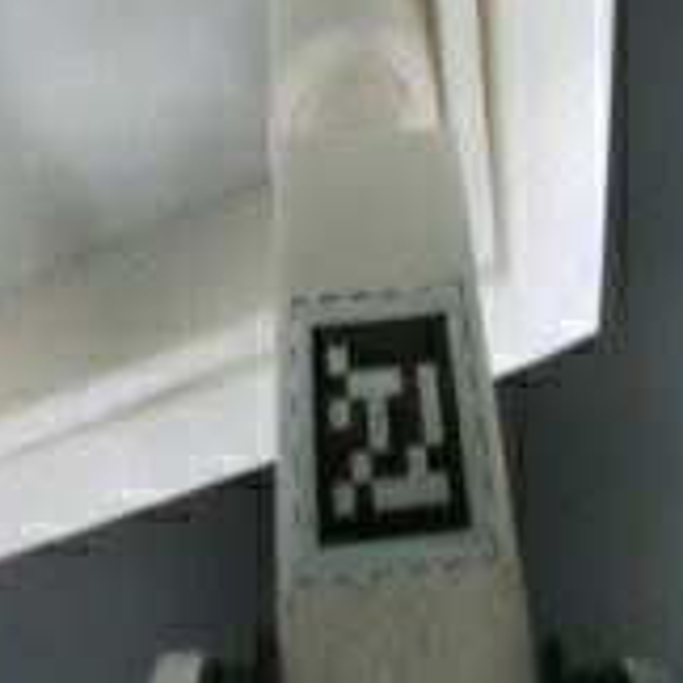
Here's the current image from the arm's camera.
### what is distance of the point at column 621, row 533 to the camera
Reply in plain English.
25.1 centimetres or so.

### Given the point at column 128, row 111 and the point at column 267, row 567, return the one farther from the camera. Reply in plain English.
I'd go with the point at column 267, row 567.

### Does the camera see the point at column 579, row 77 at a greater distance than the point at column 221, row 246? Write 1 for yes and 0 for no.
0

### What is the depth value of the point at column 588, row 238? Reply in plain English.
About 14.4 centimetres.

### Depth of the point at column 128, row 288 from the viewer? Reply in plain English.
16.5 centimetres from the camera.

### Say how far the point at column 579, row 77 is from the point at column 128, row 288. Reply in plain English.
About 10.7 centimetres, straight-line.

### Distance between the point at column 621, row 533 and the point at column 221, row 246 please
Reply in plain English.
Roughly 17.1 centimetres.

